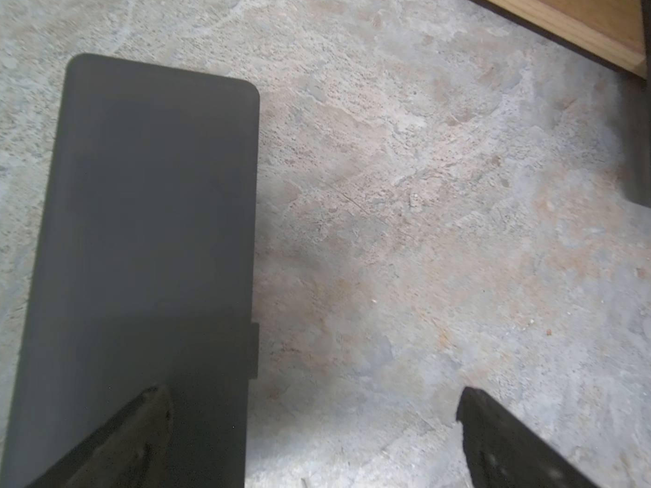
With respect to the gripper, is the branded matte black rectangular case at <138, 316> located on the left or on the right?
left
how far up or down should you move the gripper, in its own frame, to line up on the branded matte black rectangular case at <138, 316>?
up: 1.5 cm
